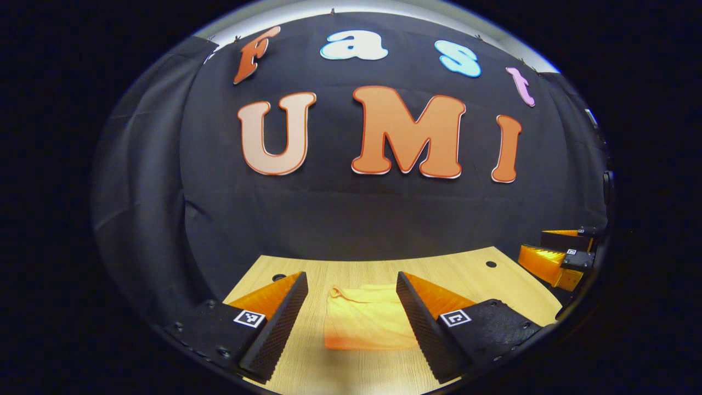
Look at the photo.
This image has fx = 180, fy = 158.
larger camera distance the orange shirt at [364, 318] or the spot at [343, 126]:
the spot at [343, 126]
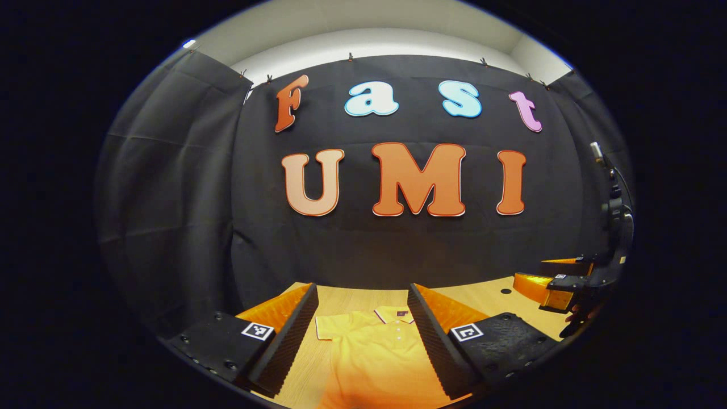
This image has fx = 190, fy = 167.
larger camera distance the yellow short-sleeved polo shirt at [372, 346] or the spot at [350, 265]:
the spot at [350, 265]
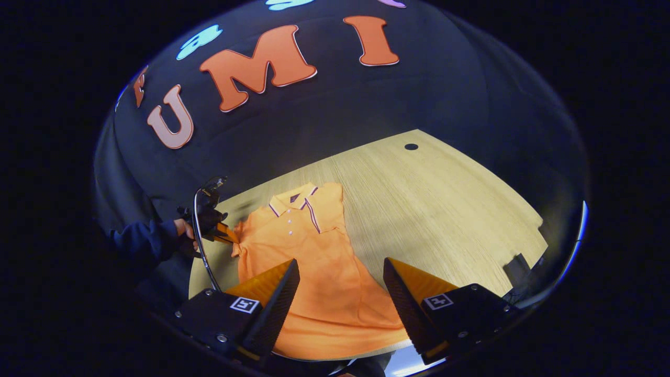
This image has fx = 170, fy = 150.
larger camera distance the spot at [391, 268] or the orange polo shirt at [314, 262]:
the orange polo shirt at [314, 262]
